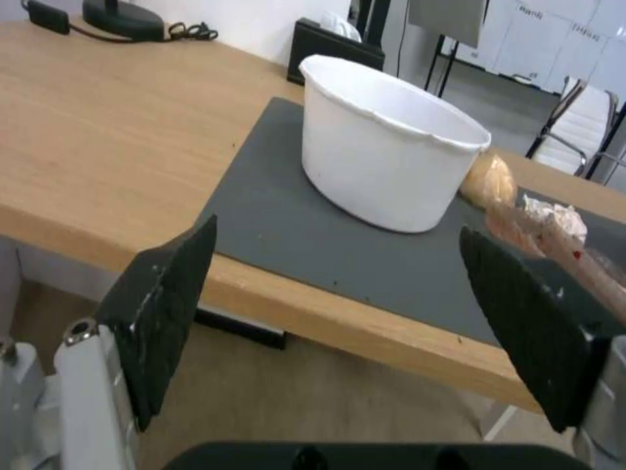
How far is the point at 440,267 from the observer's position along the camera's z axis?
33.7cm

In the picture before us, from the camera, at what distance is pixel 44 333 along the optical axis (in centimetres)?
99.9

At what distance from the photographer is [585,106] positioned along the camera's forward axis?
2230mm

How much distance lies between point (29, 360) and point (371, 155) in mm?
288

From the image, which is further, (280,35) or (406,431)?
(406,431)

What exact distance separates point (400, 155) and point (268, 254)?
14.8 cm

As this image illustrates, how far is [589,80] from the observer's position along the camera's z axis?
8.619 ft

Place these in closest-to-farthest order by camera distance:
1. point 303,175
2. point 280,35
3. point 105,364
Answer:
point 105,364 → point 303,175 → point 280,35

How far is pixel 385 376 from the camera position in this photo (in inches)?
49.63

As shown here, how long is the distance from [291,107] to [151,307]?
53.3 cm

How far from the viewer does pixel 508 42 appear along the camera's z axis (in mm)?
2547

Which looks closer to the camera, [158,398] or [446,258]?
[158,398]

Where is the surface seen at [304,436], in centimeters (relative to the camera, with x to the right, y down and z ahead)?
(-2.4, 48.5, 101.7)

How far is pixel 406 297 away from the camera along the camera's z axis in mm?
288

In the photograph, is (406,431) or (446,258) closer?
(446,258)

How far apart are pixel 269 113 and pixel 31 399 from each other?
49.2 centimetres

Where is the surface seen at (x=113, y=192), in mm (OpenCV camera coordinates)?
(-181, -29, 287)

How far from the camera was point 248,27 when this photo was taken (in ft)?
2.647

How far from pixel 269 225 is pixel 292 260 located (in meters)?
0.043

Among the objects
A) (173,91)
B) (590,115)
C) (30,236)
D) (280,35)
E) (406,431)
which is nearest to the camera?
(30,236)

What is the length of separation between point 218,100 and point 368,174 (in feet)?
1.004

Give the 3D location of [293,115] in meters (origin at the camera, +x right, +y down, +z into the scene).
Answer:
(-0.034, -0.157, 0.554)

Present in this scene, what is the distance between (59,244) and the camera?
255 mm
